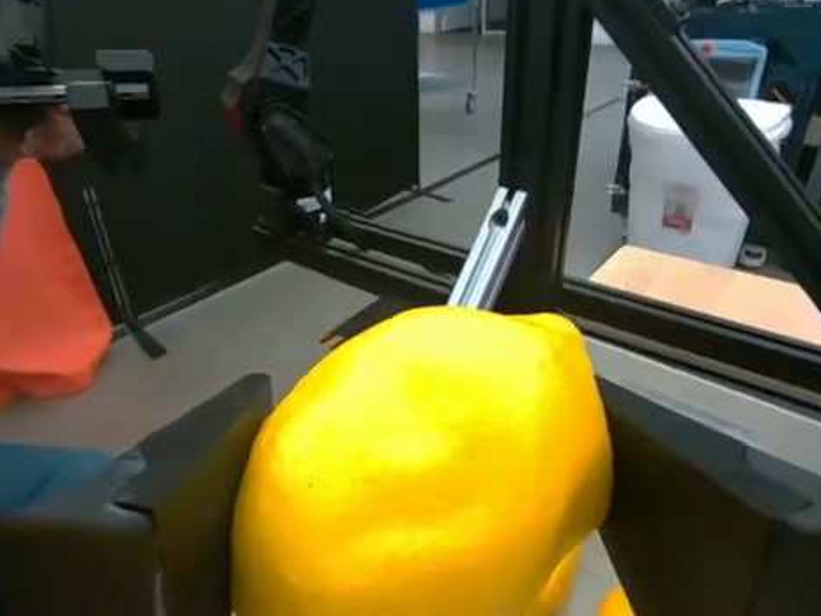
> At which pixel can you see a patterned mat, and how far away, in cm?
Patterned mat not visible.
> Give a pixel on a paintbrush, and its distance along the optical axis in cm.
No paintbrush in view.
